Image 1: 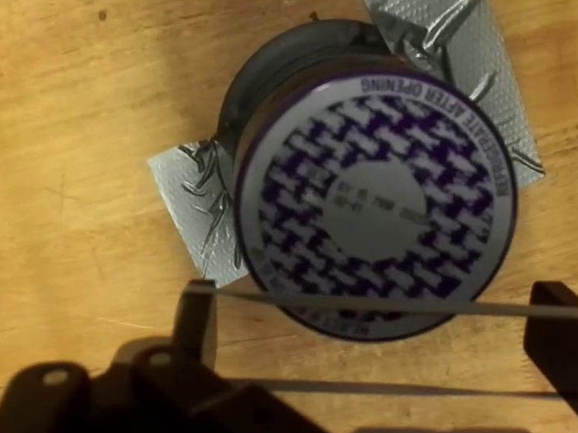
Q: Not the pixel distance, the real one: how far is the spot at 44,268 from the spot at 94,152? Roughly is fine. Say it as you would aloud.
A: Six centimetres
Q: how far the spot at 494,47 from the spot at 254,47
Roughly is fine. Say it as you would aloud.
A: Ten centimetres
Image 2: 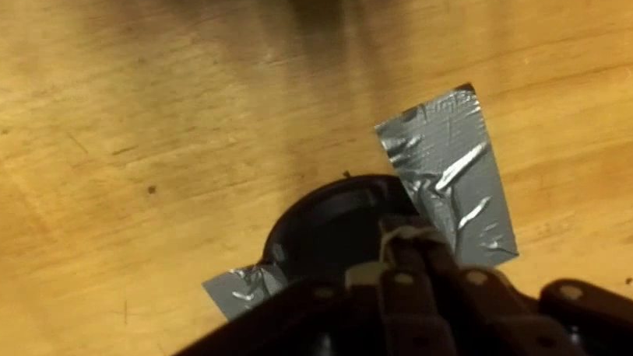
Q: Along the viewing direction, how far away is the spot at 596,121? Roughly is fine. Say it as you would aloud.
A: Twenty-nine centimetres
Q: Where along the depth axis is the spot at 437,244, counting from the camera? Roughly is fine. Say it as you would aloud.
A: Fourteen centimetres
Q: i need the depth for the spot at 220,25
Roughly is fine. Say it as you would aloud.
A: Twenty-two centimetres
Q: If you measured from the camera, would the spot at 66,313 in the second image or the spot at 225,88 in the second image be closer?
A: The spot at 225,88 in the second image
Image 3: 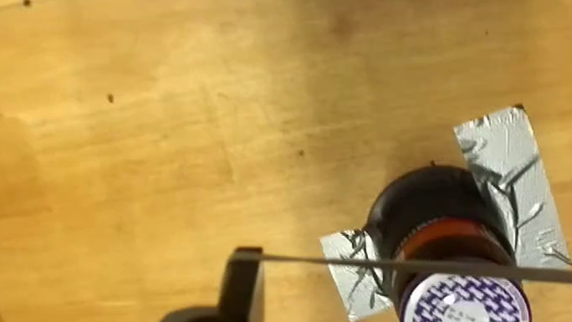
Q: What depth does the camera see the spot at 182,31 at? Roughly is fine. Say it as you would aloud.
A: Forty-three centimetres
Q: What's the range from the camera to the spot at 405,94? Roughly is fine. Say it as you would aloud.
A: Forty-two centimetres
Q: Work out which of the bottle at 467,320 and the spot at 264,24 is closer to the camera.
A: The bottle at 467,320
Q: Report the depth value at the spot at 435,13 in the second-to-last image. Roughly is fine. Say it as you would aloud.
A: Twenty-four centimetres
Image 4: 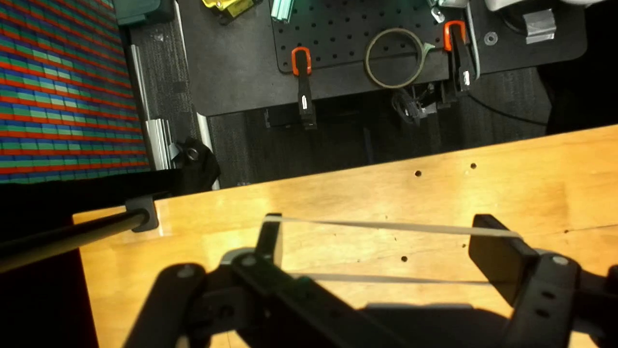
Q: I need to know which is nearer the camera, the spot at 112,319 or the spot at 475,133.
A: The spot at 112,319
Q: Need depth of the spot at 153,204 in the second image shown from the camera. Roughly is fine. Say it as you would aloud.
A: Twenty-seven centimetres
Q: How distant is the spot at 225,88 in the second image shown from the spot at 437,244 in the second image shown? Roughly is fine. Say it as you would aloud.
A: Thirteen centimetres
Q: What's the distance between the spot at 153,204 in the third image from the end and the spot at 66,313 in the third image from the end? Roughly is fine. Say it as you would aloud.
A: Nine centimetres
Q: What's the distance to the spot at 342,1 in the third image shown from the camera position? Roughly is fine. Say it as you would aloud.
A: Forty-one centimetres
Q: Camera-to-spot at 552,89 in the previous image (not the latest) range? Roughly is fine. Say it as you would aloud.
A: Forty centimetres
